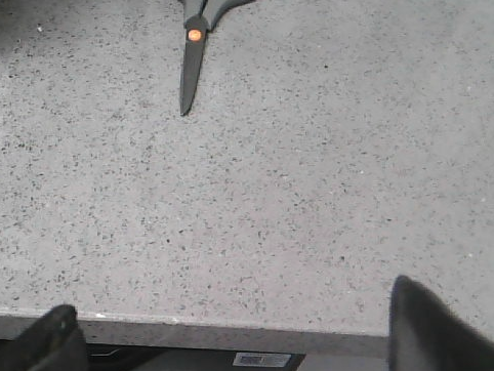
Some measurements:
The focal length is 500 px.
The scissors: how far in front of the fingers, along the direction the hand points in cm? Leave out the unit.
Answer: 35.5
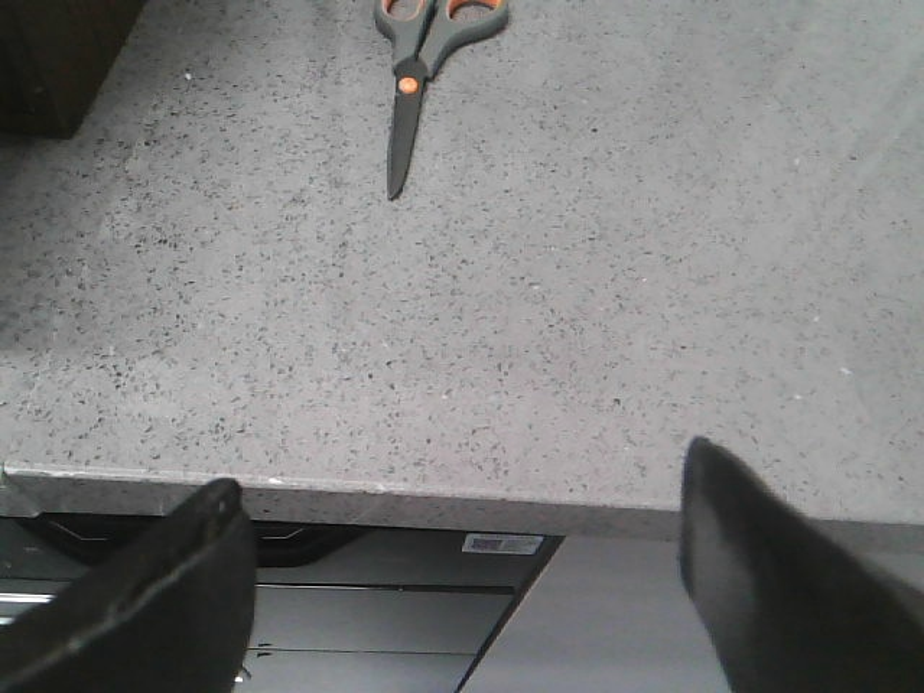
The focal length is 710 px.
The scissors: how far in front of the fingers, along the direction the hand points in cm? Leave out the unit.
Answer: 35.7
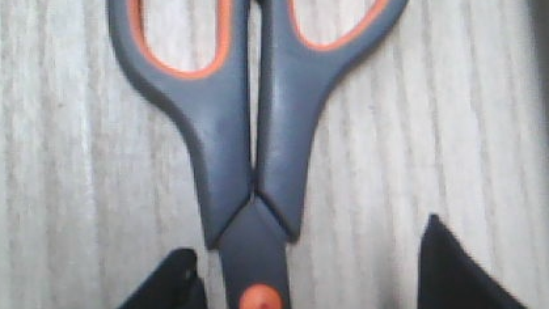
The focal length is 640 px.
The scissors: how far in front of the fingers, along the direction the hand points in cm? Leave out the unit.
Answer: 3.4
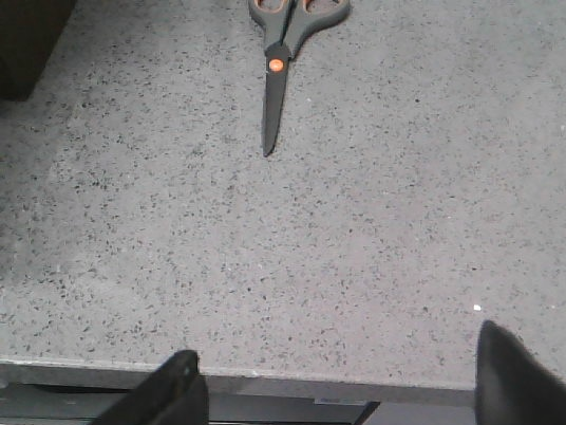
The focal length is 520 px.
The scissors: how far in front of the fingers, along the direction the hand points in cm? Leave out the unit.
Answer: 34.7
